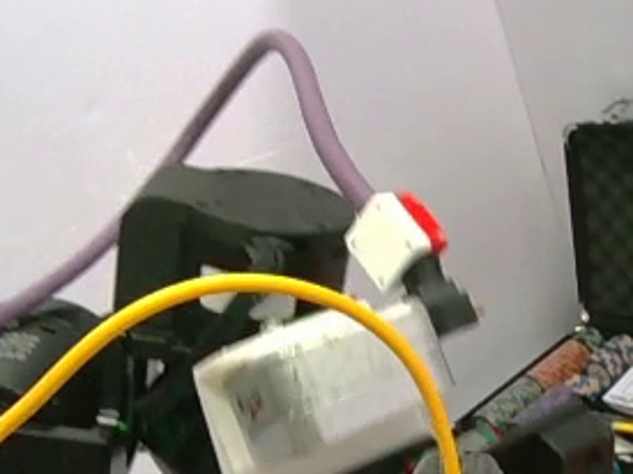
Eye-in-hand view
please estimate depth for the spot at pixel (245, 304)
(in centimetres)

I'd say 28.0 centimetres.

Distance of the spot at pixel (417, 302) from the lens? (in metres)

About 0.208 metres.

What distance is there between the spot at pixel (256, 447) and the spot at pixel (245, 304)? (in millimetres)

They're about 71 millimetres apart.

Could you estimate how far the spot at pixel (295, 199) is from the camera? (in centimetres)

It's 29.3 centimetres away.

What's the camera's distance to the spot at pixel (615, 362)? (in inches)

I'd say 33.0 inches.

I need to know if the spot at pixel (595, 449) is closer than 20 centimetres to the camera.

No

